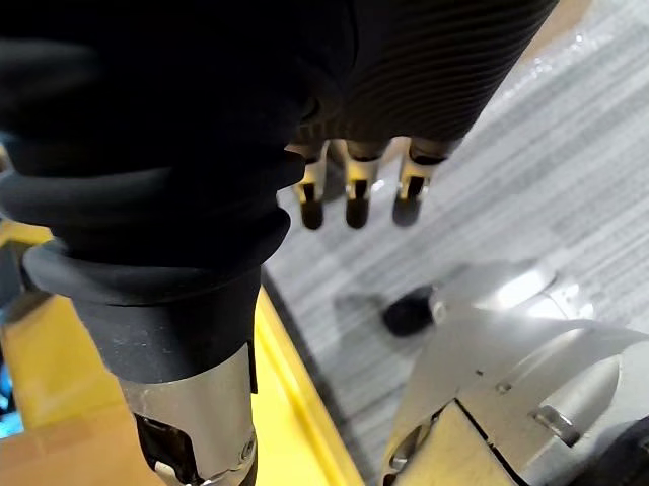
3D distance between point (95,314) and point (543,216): 0.639 m
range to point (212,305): 0.067 m
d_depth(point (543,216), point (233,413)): 0.442 m
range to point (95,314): 0.064 m
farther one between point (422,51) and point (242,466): point (242,466)
